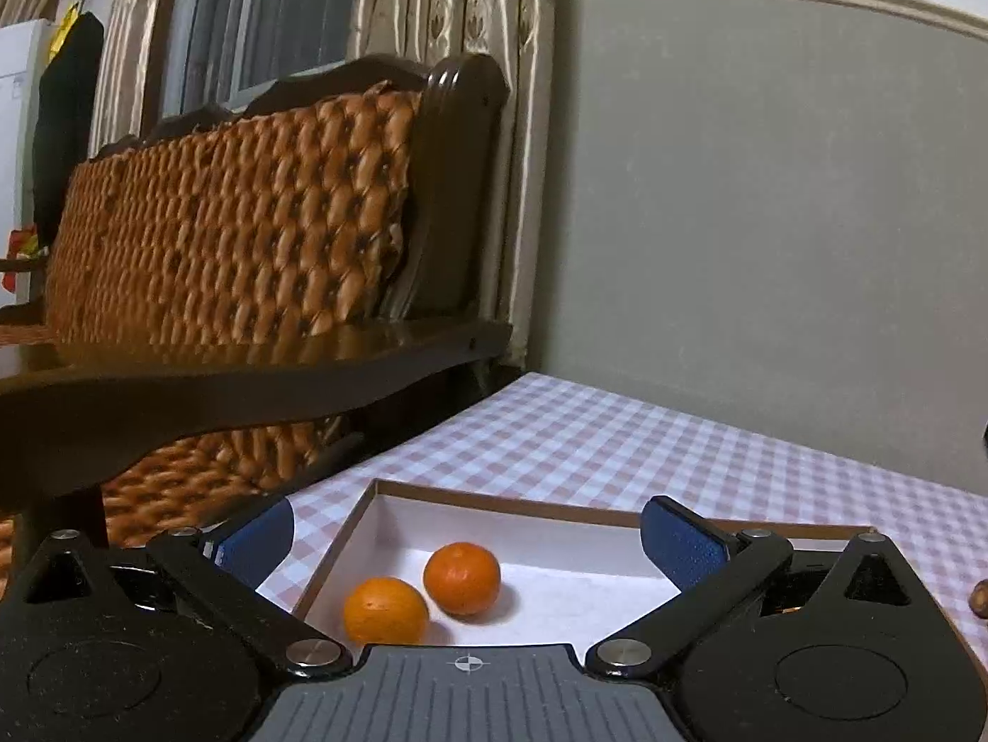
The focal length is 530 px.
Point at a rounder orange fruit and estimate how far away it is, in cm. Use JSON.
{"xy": [463, 574], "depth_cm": 23.5}
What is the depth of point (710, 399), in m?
0.59
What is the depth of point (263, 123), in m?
0.70
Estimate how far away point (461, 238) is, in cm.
61.1
